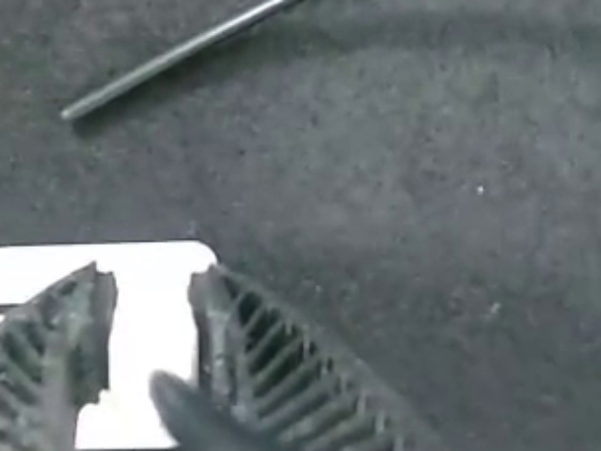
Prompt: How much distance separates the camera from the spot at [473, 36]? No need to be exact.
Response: roughly 14 cm

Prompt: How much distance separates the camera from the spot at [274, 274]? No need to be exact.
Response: roughly 14 cm

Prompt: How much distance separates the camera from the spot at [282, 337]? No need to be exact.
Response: roughly 11 cm

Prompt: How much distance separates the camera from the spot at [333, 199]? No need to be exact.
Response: roughly 14 cm

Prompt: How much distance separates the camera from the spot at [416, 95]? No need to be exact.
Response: roughly 14 cm

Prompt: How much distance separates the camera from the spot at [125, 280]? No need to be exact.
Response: roughly 13 cm

